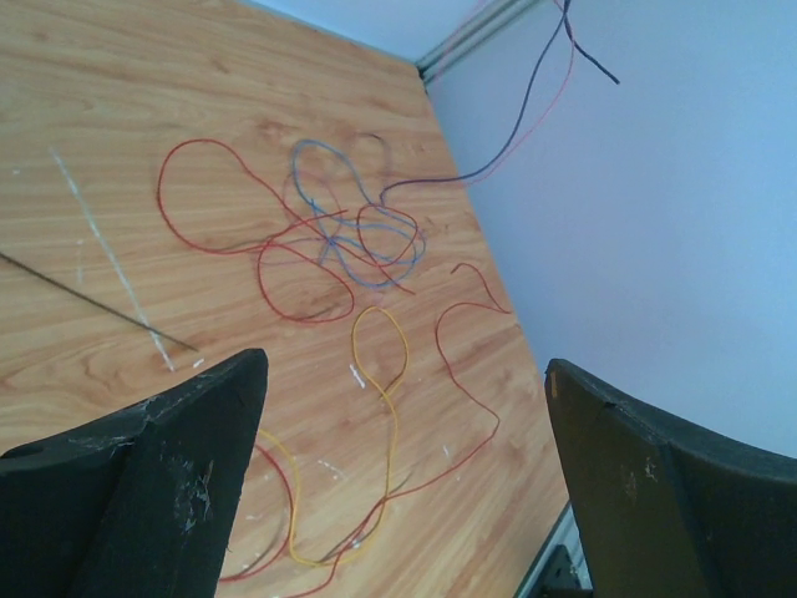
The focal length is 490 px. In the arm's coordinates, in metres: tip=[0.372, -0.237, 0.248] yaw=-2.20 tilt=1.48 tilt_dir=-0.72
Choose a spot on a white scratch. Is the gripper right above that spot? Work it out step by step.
White scratch: at (65, 171)
Going straight down, the gripper lands at: (127, 477)
Error right in the picture: about -0.102 m
Error up in the picture: about 0.177 m
Picture right, in the arm's axes = (cos(yaw), sin(yaw)) = (cos(-2.20), sin(-2.20)) = (-0.589, -0.808)
Picture up, in the arm's axes = (-sin(yaw), cos(yaw)) = (0.808, -0.589)
Move = error right * picture right + error up * picture up = -0.102 * (-0.589, -0.808) + 0.177 * (0.808, -0.589) = (0.203, -0.022) m
Target = tip + move = (0.372, -0.237) + (0.203, -0.022) = (0.575, -0.259) m
Distance to move = sqrt(0.203^2 + (-0.022)^2) = 0.204 m
Lined up (within 0.02 m)? 0.204 >= 0.02, so no
